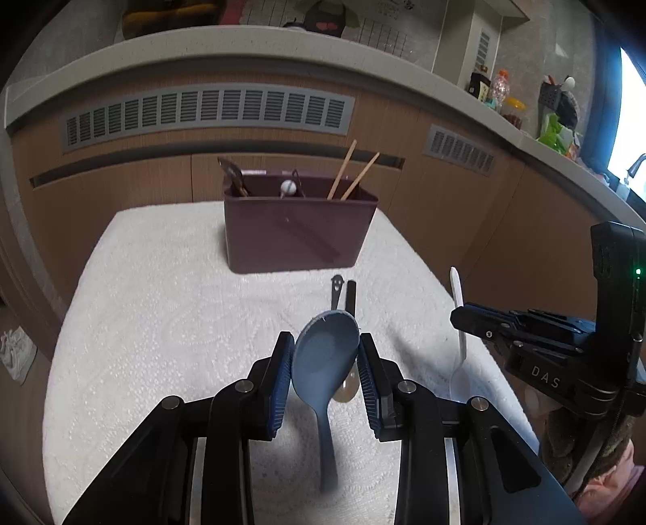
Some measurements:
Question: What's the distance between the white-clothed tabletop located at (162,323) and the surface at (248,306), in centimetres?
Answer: 10.1 centimetres

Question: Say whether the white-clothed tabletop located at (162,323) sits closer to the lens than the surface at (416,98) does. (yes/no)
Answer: yes

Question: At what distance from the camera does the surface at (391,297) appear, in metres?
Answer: 0.325 metres

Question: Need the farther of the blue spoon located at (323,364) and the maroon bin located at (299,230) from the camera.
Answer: the maroon bin

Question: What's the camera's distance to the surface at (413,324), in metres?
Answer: 0.296 metres

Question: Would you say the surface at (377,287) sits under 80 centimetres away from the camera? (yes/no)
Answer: yes

